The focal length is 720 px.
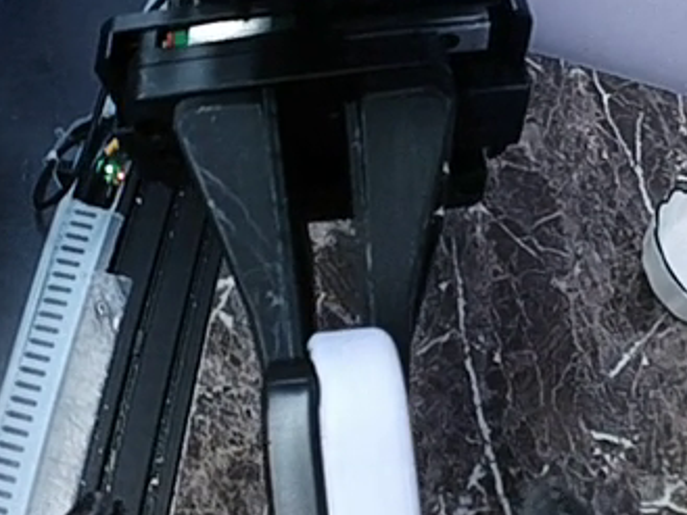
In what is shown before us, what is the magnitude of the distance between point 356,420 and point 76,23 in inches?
24.57

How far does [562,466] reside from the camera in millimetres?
506

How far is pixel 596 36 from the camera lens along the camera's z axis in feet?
2.534

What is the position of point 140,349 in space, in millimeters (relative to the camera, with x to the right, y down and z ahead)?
(-139, 65, 480)

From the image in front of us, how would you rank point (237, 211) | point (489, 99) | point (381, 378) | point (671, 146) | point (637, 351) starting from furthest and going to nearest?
point (671, 146) → point (637, 351) → point (489, 99) → point (237, 211) → point (381, 378)

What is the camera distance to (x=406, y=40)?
0.145 metres

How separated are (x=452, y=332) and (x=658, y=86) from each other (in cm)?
50.5

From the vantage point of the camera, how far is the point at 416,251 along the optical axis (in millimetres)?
137

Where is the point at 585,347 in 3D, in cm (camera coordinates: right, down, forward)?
(19.7, 7.6, 56.3)

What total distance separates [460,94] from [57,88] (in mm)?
497

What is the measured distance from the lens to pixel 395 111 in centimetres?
14.0

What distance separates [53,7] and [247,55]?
567 millimetres

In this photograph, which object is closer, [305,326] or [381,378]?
[381,378]

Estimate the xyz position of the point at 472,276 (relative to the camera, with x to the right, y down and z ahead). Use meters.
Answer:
(0.104, 0.016, 0.574)

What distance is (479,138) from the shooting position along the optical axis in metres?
0.183

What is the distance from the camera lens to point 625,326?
582 mm

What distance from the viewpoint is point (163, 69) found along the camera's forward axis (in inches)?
5.73

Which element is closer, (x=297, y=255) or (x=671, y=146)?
(x=297, y=255)

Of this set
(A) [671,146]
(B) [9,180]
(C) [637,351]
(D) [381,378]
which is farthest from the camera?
(A) [671,146]

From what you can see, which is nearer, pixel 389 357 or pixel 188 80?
pixel 389 357

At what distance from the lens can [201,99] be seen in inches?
5.66

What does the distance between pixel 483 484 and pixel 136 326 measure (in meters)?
0.267

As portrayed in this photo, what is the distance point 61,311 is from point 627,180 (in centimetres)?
53.0
